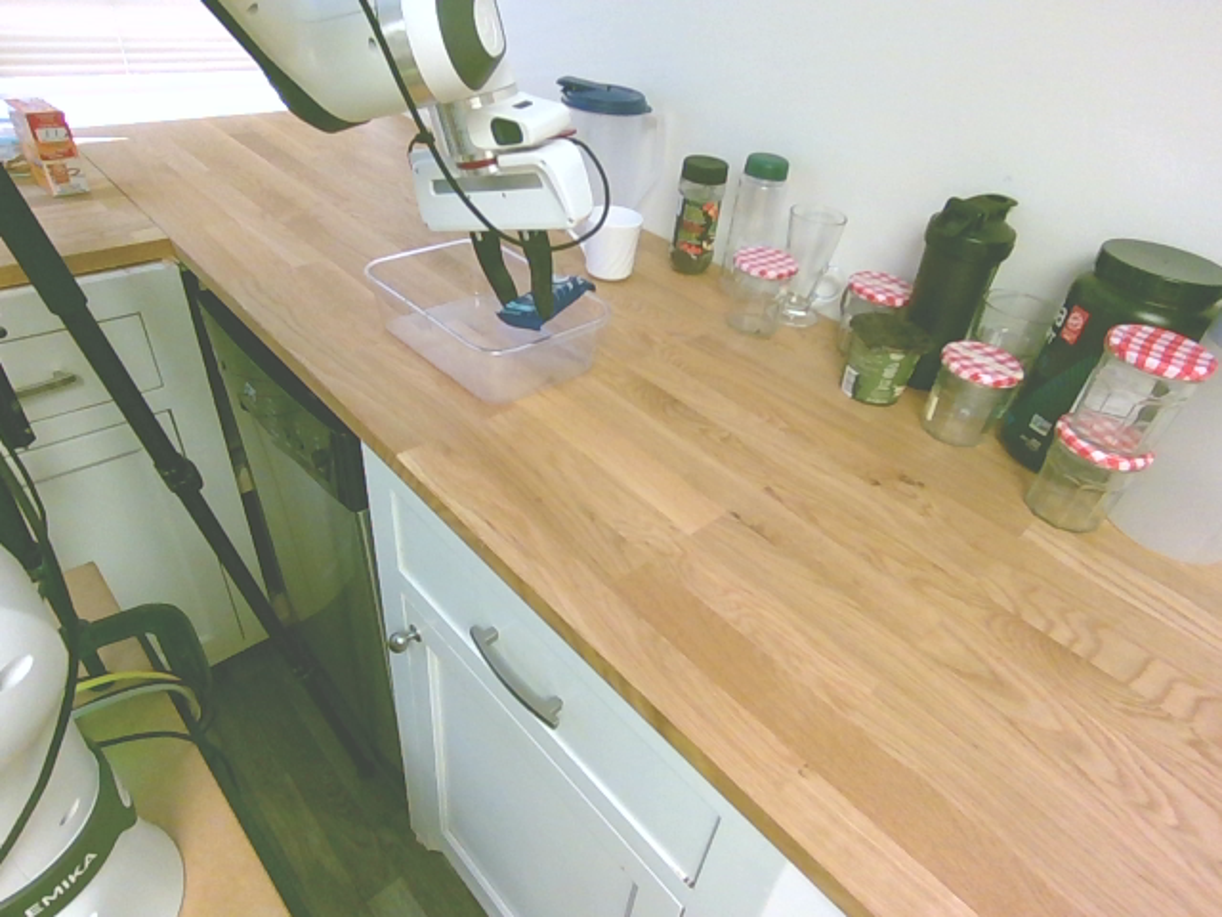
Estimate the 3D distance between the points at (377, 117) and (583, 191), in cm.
18.8
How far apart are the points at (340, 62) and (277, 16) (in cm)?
5.3
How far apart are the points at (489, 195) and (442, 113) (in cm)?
8.5
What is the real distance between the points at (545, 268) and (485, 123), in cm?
15.2
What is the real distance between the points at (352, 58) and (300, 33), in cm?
3.9
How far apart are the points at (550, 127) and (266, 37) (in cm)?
23.4
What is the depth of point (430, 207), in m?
0.77
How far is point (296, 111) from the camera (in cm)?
59.0
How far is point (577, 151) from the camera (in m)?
0.68
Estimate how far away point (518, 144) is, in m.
0.65
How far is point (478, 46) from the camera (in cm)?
56.4
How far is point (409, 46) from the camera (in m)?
0.55
